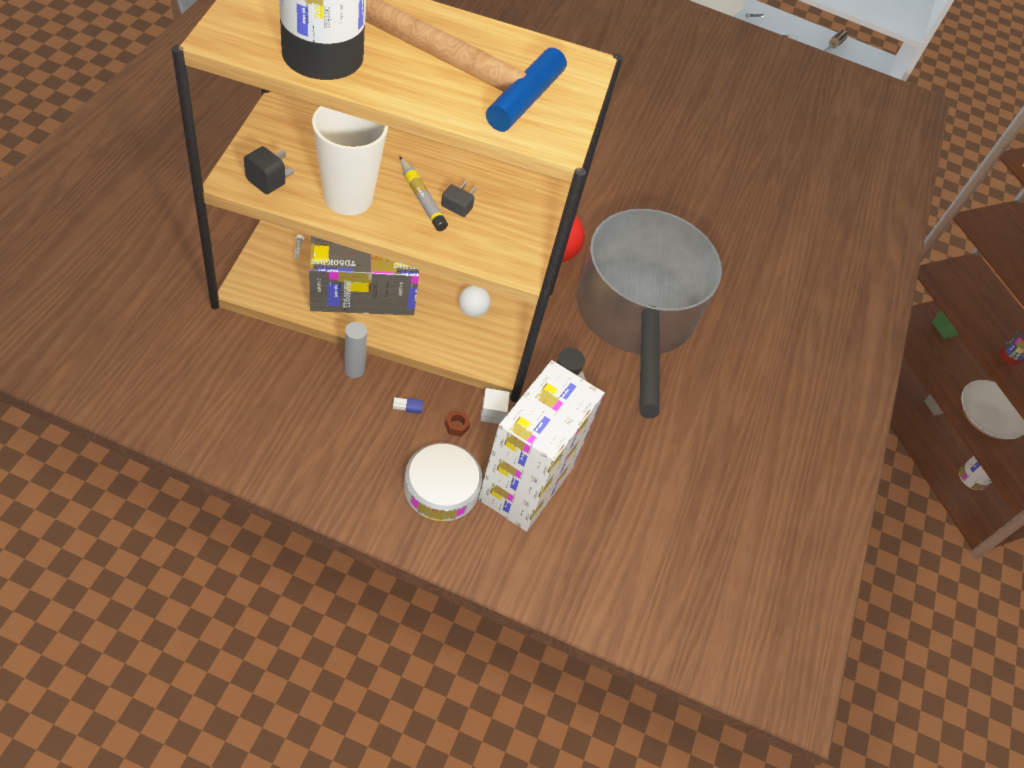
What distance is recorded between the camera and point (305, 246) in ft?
4.08

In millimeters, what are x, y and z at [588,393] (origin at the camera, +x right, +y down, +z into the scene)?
(79, 10, 1002)

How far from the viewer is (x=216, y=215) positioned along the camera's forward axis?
1270mm

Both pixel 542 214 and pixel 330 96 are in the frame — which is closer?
pixel 330 96

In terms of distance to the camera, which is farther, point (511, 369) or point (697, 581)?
point (511, 369)

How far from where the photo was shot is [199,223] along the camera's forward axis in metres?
1.06

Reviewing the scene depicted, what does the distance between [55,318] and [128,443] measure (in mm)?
199

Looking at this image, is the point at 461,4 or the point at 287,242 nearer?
the point at 287,242

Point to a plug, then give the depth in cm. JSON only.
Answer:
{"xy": [458, 199], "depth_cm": 105.3}

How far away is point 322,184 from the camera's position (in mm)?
1026

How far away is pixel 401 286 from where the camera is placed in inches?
45.63

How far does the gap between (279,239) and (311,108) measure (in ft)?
0.62

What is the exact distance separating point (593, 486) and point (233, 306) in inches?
19.14

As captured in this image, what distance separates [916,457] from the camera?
7.242 feet

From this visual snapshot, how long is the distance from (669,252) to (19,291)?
819 millimetres

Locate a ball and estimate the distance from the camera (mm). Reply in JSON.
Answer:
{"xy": [474, 301], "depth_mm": 1190}

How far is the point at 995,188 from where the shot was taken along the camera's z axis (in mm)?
2816

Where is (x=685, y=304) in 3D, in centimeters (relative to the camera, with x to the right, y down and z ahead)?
(23.4, -10.7, 130.6)

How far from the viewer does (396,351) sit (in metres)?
1.17
